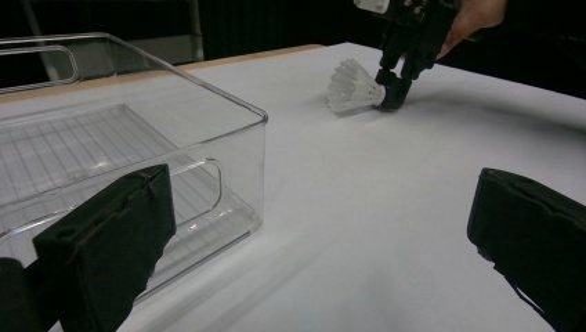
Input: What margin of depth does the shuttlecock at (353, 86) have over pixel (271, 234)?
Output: 16.1 cm
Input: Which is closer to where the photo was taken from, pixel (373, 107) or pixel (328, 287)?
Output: pixel (328, 287)
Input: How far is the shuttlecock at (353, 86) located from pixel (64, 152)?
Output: 29.9 cm
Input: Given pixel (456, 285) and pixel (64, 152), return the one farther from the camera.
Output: pixel (64, 152)
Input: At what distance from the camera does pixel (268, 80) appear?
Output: 45.1 cm
